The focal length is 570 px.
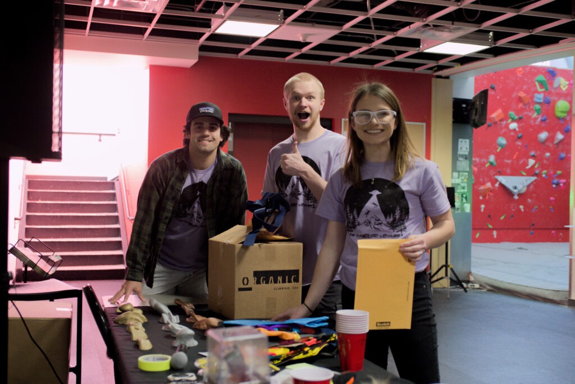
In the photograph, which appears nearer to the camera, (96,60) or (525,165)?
(96,60)

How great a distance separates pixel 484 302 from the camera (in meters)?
6.97

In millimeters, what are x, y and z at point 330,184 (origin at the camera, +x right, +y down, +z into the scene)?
(147, -24, 1934)

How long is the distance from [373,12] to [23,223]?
609cm

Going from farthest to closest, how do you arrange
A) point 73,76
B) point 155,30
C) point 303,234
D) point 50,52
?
point 73,76 → point 155,30 → point 303,234 → point 50,52

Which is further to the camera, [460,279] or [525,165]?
[525,165]

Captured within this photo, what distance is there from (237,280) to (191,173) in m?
0.76

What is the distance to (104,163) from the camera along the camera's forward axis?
1193 centimetres

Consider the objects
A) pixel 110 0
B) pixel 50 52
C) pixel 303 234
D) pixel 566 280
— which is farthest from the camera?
pixel 566 280

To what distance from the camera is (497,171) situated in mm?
12281

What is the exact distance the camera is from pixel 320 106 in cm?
250

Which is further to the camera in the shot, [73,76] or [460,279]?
[73,76]

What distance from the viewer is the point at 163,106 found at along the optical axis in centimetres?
716

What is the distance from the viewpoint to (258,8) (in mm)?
5680

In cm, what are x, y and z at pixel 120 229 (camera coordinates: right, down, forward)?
(-267, 61, 904)

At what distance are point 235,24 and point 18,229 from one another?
4652mm

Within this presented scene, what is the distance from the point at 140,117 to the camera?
317 inches

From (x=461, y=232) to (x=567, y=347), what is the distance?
3.30m

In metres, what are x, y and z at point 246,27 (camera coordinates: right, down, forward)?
(-0.43, -1.76, 6.03)

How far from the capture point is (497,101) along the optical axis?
12320 millimetres

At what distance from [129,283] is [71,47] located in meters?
5.00

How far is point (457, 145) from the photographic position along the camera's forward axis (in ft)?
27.3

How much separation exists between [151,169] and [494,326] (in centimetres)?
443
